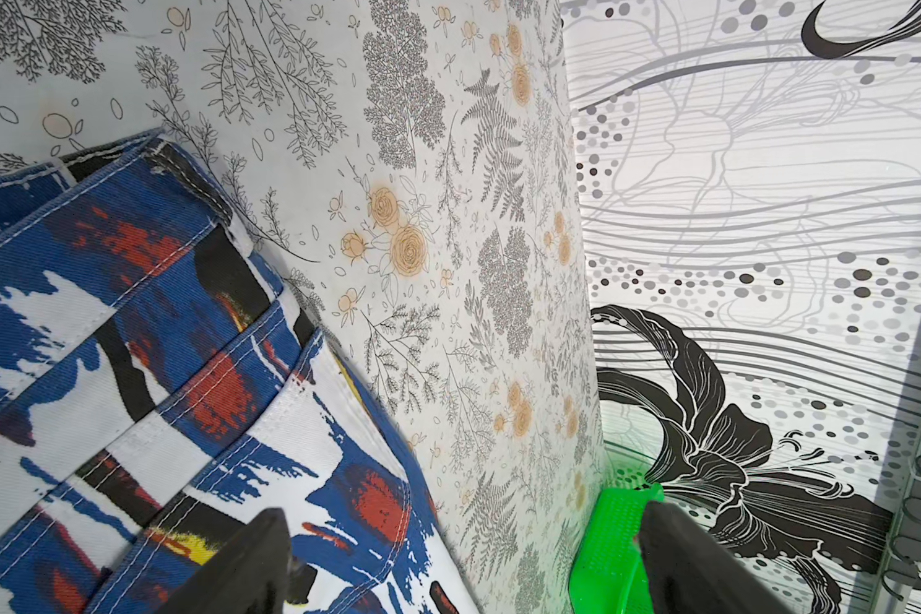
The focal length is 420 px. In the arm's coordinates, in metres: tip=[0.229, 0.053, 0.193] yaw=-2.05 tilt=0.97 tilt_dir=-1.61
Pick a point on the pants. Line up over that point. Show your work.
Pants: at (118, 363)
Going straight down, the gripper lands at: (186, 381)
Error right in the image ≈ -0.022 m
Error up in the image ≈ 0.012 m
Image right, in the arm's axes = (cos(yaw), sin(yaw)) = (cos(-2.05), sin(-2.05)) = (-0.461, -0.887)
Image up, in the arm's axes = (-sin(yaw), cos(yaw)) = (0.887, -0.461)
Move = error right × image right + error up × image up = -0.022 × (-0.461, -0.887) + 0.012 × (0.887, -0.461) = (0.021, 0.014) m
New position = tip + move = (0.229, 0.053) + (0.021, 0.014) = (0.250, 0.067) m
Distance to move = √(0.021² + 0.014²) = 0.025 m
Lined up to begin with (within 0.02 m)? 0.025 ≥ 0.02, so no
